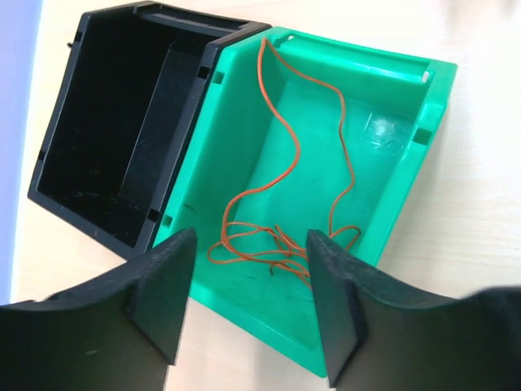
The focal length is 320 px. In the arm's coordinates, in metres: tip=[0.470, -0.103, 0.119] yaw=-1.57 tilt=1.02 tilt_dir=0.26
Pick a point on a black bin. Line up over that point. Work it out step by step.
Black bin: pixel (143, 57)
Where the gripper would land: (302, 230)
Error right in the image ≈ -0.126 m
Error up in the image ≈ 0.145 m
Image right, in the arm's axes = (cos(yaw), sin(yaw)) = (cos(-1.57), sin(-1.57)) = (0.001, -1.000)
Image up, in the arm's axes = (-sin(yaw), cos(yaw)) = (1.000, 0.001)
Move = error right × image right + error up × image up = -0.126 × (0.001, -1.000) + 0.145 × (1.000, 0.001) = (0.145, 0.126) m
Goal = tip + move = (0.470, -0.103) + (0.145, 0.126) = (0.615, 0.023) m
Distance to move = √(0.145² + 0.126²) = 0.192 m
Lined up to begin with (within 0.02 m)? 0.192 ≥ 0.02, so no
